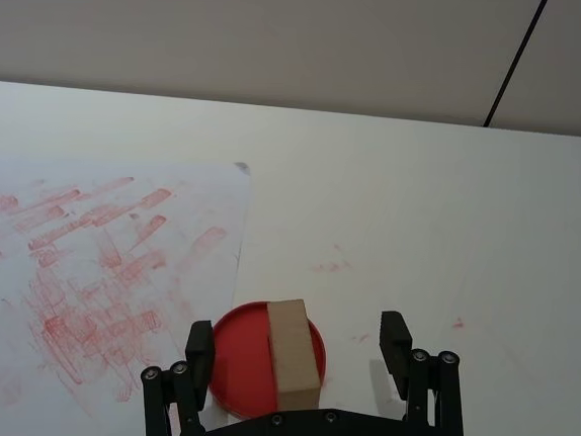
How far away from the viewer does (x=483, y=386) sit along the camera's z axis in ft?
0.732

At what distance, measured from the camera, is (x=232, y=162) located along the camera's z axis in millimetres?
316

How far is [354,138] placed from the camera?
33.9cm

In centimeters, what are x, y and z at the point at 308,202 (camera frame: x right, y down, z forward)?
(1.3, -1.1, 29.4)

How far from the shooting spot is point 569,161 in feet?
1.081

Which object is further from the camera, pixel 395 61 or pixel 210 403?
pixel 395 61

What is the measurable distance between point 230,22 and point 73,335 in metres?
0.264

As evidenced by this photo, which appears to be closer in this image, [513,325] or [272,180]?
[513,325]

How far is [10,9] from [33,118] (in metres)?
0.101

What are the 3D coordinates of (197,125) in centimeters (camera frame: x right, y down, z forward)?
(-8.0, -7.9, 34.4)

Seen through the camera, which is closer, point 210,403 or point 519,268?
point 210,403

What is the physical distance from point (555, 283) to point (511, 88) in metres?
0.171

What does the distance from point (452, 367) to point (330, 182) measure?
0.183 m

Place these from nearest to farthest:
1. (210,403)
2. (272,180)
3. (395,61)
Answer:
(210,403) → (272,180) → (395,61)

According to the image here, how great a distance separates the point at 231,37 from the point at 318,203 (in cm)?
16.6

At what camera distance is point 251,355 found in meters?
0.205

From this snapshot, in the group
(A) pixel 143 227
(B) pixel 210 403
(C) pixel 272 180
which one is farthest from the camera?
(C) pixel 272 180

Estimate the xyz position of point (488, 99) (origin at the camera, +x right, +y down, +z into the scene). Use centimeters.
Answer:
(17.2, -10.3, 34.9)

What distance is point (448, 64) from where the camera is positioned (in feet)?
1.088

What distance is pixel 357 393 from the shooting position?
21.7 centimetres

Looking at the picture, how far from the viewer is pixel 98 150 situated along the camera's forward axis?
31.7cm

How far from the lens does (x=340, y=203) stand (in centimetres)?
29.5

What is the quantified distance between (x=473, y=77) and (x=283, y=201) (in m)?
0.196
